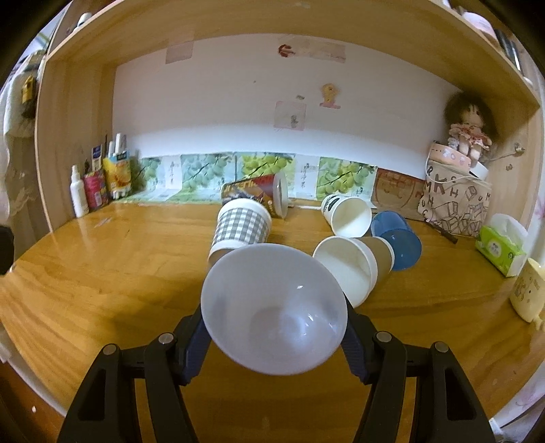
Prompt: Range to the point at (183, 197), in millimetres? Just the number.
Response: 470

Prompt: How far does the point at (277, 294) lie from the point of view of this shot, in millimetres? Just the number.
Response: 87

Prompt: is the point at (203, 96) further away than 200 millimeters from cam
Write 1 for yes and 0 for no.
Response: 1

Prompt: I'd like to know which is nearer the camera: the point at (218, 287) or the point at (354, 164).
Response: point at (218, 287)

